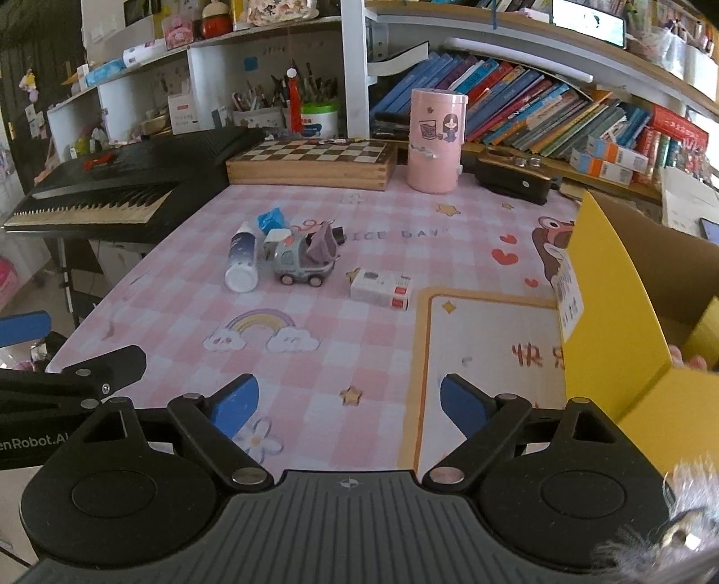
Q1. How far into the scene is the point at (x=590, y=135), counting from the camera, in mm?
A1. Approximately 506 millimeters.

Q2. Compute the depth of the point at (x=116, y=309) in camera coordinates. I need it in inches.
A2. About 12.5 inches from the camera.

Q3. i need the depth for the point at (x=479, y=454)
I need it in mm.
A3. Roughly 61 millimeters from the viewpoint.

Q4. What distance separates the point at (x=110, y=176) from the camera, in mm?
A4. Depth: 611 millimeters.

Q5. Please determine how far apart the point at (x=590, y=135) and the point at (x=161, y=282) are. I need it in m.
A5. Just about 0.813 meters.

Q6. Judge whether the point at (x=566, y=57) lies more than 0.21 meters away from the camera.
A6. Yes

